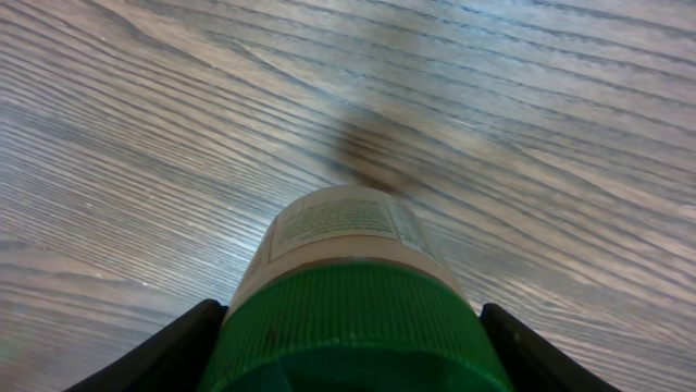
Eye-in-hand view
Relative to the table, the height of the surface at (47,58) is zero millimetres.
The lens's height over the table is one hundred seventy-four millimetres.
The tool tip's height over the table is ninety-seven millimetres.
